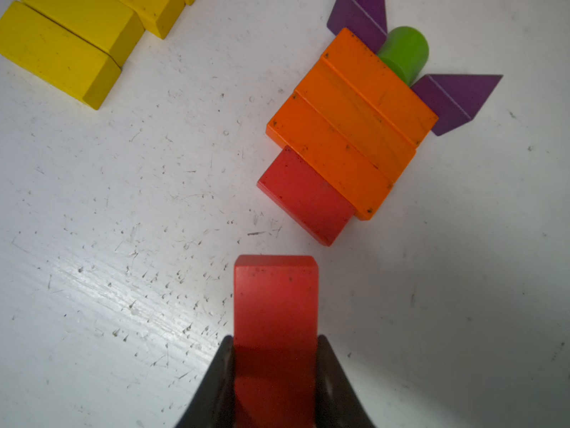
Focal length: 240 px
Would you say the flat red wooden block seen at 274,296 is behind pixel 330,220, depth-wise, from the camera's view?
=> Nope
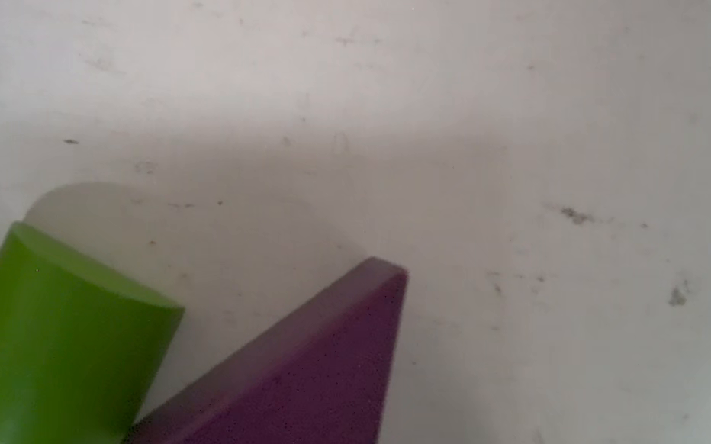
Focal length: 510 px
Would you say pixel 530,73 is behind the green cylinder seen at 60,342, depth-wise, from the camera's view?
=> Yep
